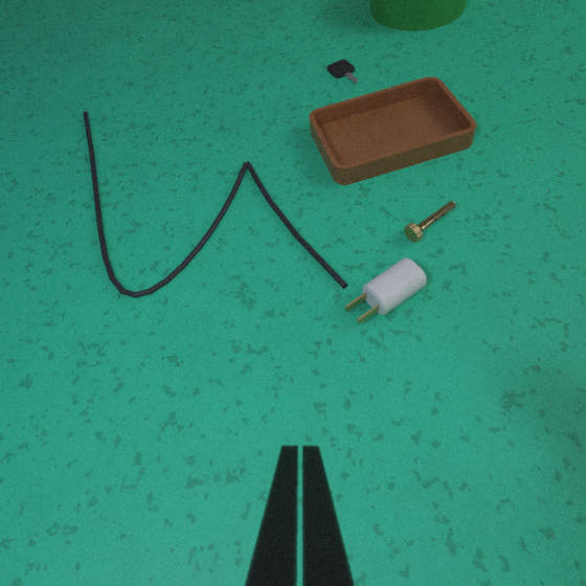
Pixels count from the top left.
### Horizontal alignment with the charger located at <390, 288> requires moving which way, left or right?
right

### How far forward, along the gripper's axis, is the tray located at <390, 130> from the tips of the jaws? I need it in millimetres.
380 millimetres

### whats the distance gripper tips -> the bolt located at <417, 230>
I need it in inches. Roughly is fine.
11 inches

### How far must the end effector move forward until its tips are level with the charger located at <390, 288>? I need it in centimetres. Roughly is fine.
24 centimetres

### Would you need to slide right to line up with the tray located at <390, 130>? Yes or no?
yes

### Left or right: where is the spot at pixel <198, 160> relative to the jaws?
left

